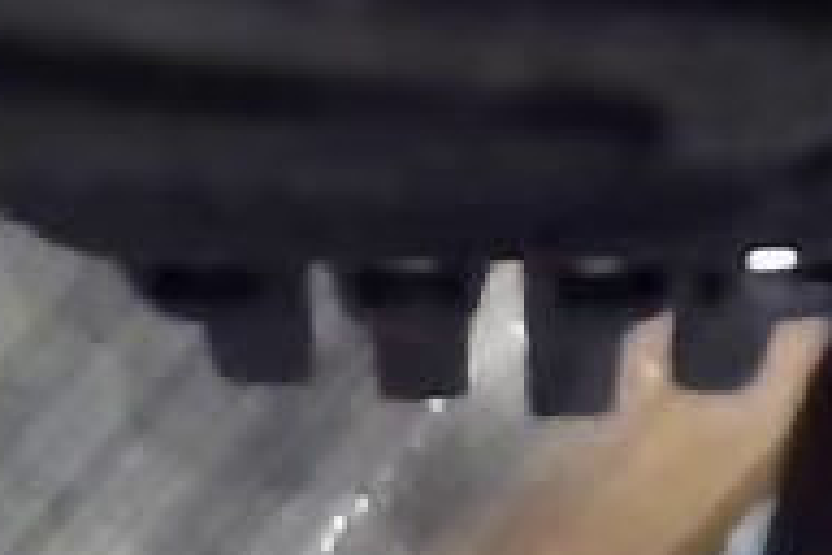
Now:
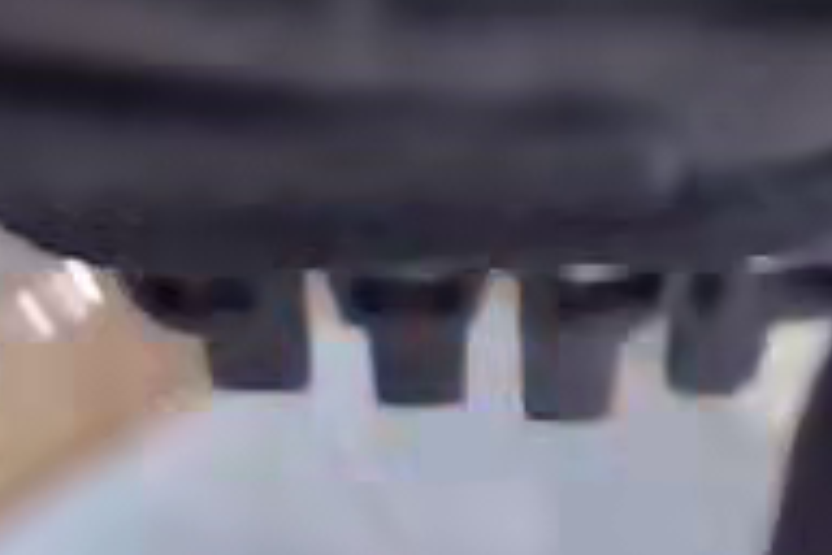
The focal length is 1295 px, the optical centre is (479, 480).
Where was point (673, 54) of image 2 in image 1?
moved
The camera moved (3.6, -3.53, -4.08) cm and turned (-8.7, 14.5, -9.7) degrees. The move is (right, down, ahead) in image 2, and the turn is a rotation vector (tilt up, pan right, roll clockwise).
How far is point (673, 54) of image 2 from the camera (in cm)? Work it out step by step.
Same point in image 1: it moved, so can't triangulate
Depth ≈ 4.8 cm
